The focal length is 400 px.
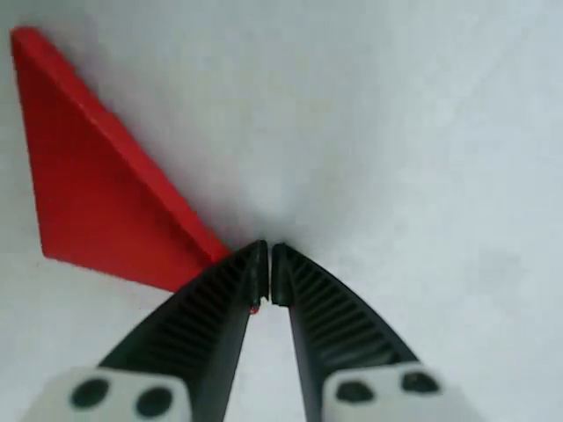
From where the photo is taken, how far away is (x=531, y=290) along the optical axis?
0.385 feet

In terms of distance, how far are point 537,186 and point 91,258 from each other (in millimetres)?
135

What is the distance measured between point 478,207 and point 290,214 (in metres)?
0.051

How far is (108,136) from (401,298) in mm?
98

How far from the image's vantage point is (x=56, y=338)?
0.513 ft

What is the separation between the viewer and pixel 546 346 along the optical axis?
12.6 cm

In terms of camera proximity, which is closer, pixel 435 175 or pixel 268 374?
pixel 435 175

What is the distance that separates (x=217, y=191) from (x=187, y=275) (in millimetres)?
33

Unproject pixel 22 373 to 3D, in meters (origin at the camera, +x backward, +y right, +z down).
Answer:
(-0.175, -0.119, 0.072)

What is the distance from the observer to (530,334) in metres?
0.124

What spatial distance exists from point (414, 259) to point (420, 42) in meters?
0.060

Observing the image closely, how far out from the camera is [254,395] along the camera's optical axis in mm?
154

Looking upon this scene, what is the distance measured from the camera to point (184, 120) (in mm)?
105

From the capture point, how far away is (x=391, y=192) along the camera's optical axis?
0.108m

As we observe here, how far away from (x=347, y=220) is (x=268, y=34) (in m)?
0.053

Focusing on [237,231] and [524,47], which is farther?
[237,231]

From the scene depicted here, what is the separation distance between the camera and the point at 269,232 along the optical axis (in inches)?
4.74

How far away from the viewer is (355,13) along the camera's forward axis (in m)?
0.086

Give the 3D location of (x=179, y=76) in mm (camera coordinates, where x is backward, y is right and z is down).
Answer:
(-99, -28, -34)

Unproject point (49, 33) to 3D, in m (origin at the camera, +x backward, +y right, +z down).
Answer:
(-0.098, -0.060, -0.044)
